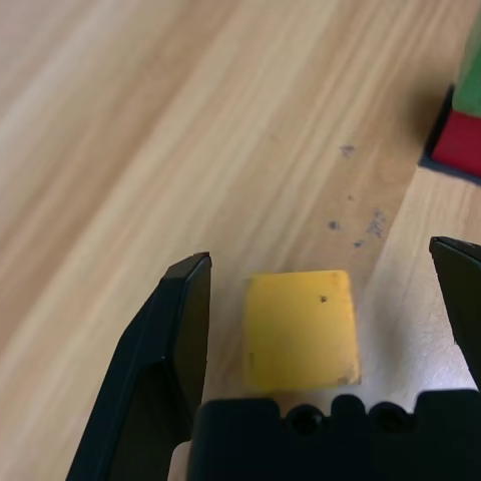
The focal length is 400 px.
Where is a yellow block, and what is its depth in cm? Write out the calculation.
Position in the image: (302, 330)
Edges: (296, 273), (302, 391)
Apparent size = sqrt((302 - 296)^2 + (391 - 273)^2) = 118 px
Actual size ≈ 4.0 cm
Depth = focal length * actual size / apparent size = 400 * 4.0 / 118 = 13.6 cm
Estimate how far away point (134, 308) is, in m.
0.18
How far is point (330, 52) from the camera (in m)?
0.23
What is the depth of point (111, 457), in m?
0.06
